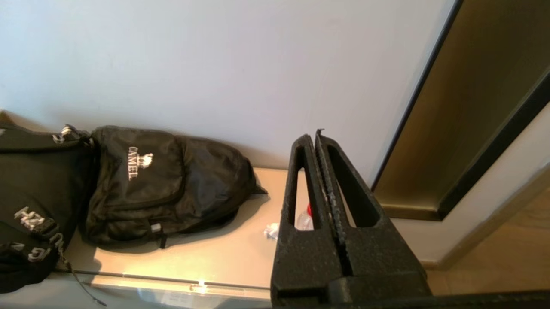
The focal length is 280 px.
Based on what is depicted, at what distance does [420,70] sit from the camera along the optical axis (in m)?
0.605

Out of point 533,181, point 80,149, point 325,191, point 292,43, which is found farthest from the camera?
point 533,181

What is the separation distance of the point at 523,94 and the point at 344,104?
1.402 feet

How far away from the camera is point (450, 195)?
1.019 meters

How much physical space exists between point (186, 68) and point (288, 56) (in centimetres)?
24.1

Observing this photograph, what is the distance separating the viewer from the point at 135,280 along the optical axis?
641 millimetres

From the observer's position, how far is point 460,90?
0.646 m

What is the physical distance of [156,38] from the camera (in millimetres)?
593

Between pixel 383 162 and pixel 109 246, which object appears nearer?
pixel 109 246

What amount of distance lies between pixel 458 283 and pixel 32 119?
2.150 metres

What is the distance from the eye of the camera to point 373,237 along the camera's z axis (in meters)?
0.081

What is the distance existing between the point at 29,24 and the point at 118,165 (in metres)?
0.351

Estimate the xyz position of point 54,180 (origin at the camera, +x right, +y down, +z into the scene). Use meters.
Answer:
(-0.497, 0.053, 0.615)

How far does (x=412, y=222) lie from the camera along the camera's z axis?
1.210 m

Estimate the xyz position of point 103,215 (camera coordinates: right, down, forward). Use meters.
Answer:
(-0.412, 0.141, 0.655)

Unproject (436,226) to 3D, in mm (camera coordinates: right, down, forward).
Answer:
(725, 318, 1247)

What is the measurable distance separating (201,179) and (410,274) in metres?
0.682

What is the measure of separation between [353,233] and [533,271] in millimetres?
2295

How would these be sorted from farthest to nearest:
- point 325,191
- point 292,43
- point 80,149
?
1. point 80,149
2. point 292,43
3. point 325,191

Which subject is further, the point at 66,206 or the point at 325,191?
the point at 66,206

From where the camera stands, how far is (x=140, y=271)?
65.2 centimetres

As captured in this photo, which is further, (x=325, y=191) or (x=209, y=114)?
(x=209, y=114)

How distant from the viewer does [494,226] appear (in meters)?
1.182
